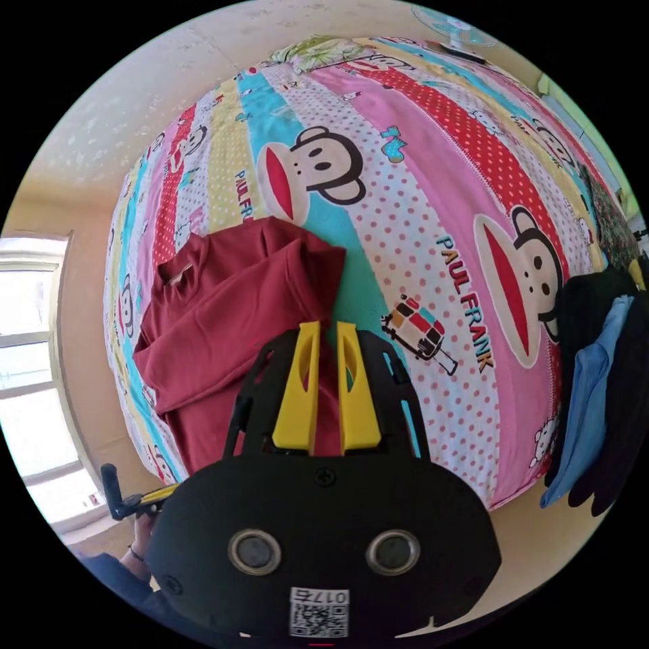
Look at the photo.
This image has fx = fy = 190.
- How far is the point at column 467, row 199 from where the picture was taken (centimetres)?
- 18.7 cm
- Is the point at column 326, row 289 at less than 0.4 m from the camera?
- Yes
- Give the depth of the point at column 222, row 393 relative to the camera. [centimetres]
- 27.5 cm
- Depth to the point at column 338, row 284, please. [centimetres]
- 24.6 cm
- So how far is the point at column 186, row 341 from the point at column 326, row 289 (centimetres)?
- 25.4 cm
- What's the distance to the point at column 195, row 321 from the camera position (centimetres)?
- 27.0 cm
